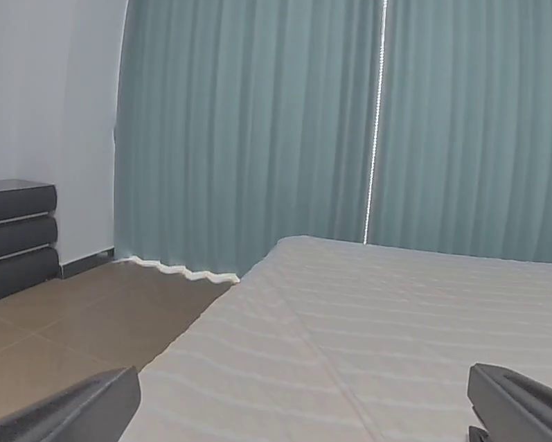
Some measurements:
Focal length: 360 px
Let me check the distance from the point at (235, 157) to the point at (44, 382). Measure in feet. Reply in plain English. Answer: 5.0 feet or so.
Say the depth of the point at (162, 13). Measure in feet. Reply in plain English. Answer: The point at (162, 13) sits about 6.9 feet away.
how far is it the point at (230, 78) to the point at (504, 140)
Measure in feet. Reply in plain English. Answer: 5.3 feet
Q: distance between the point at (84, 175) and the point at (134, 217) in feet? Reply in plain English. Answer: I get 1.4 feet.
